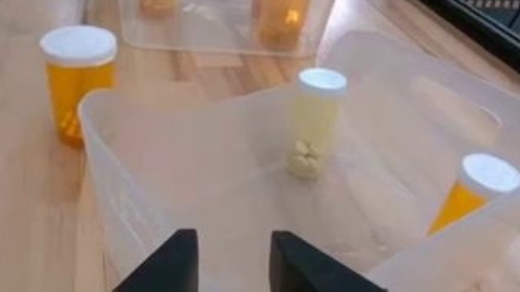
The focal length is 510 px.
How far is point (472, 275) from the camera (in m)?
0.249
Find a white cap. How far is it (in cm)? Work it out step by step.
Location: (78, 47)
Endpoints: (41, 46), (116, 46)
Size in pixels = 116 - 41 = 75 px
Real size ≈ 4.4 cm
Depth = focal length * real size / size in pixels = 510 * 4.4 / 75 = 29.9 cm
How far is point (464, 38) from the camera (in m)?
0.535
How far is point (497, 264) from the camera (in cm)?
26.8
